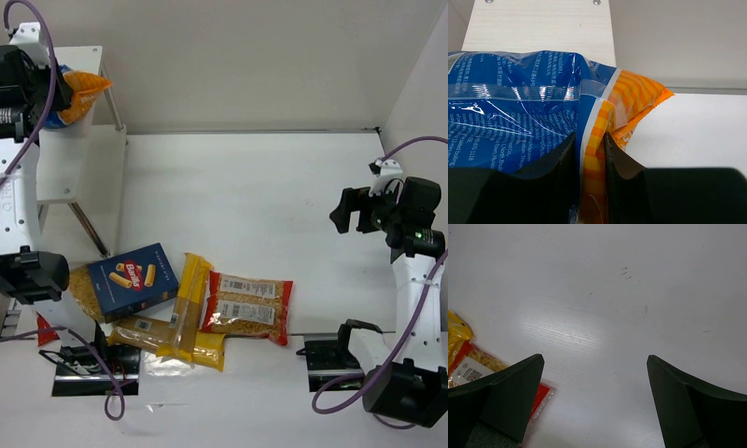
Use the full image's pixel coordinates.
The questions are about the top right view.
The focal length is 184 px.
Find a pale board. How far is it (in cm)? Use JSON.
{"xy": [541, 23], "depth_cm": 25.7}
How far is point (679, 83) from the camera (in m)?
0.649
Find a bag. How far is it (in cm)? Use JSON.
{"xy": [532, 107], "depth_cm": 18.0}
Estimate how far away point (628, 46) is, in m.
0.464
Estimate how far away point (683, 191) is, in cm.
3.1
